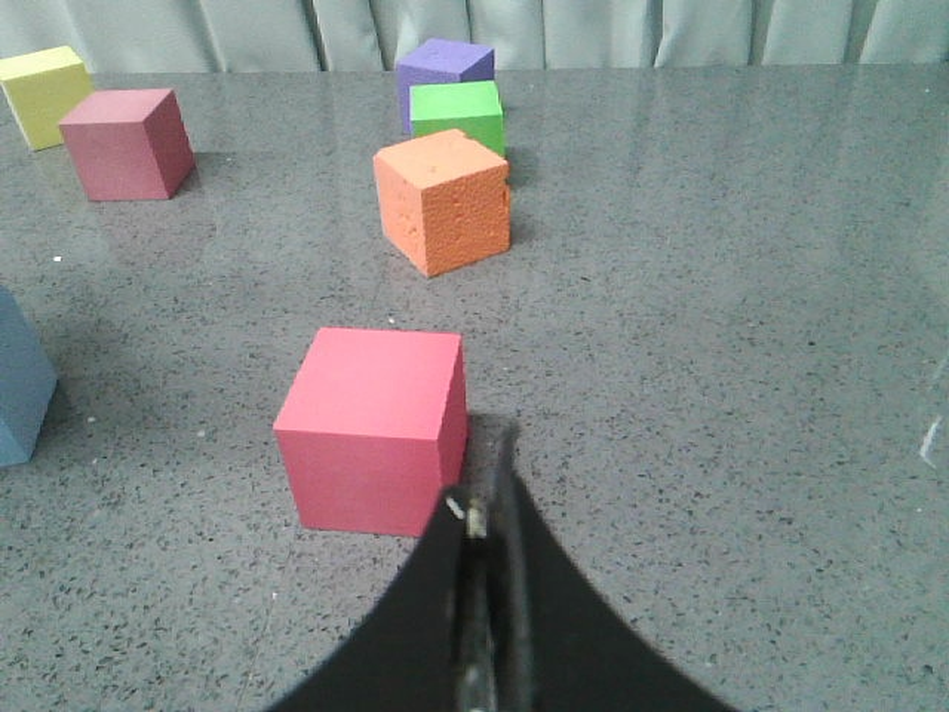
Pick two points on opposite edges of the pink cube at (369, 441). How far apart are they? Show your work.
True span ~ 8.2 cm
Opposite edges: (365, 531), (375, 331)
Span in pixels = sqrt((375 - 365)**2 + (531 - 331)**2) = 200 px
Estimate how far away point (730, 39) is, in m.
0.689
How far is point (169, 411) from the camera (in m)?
0.364
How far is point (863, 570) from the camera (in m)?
0.280
